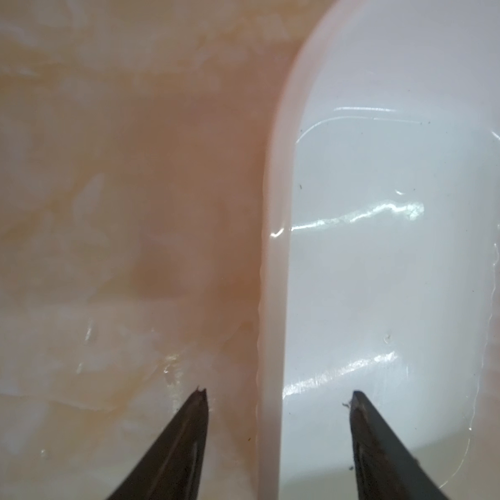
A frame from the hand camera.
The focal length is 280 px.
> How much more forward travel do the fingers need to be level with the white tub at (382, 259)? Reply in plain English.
Approximately 0.060 metres.
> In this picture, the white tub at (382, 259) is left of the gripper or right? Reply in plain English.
Hmm, right.
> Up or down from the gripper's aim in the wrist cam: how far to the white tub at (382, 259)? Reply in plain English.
0.018 metres up in the wrist view.
